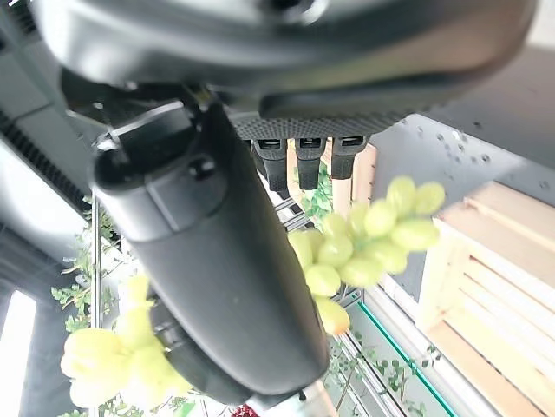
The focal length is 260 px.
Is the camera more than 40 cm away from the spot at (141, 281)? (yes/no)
no
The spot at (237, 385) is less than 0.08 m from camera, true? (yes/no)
no
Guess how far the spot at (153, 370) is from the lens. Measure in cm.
I'd estimate 14.1 cm.
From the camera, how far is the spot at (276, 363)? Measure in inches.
The depth is 3.1 in.
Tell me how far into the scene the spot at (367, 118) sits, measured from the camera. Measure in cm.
That's 7.2 cm.
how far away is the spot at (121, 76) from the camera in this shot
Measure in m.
About 0.048 m from the camera.
